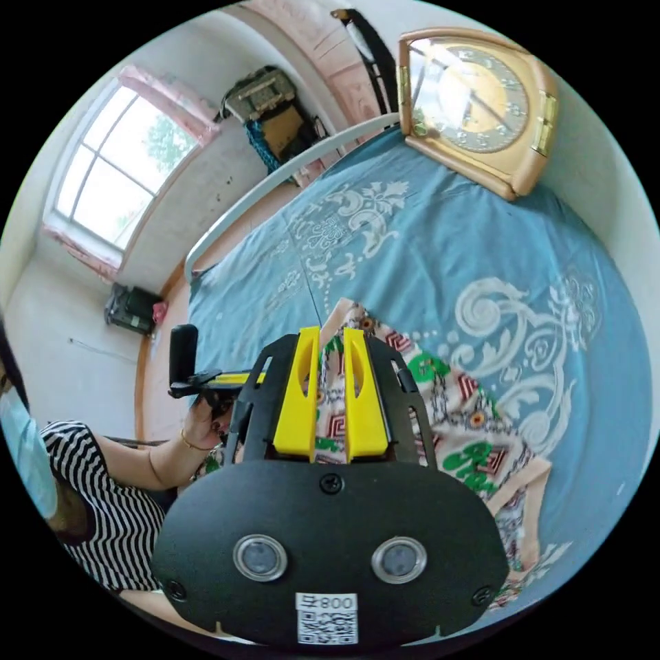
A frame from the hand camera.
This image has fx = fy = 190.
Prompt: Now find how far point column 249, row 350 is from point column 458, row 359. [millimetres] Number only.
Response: 380

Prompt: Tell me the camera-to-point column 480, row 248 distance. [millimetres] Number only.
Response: 234

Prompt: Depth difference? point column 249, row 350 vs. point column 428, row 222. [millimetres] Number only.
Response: 100

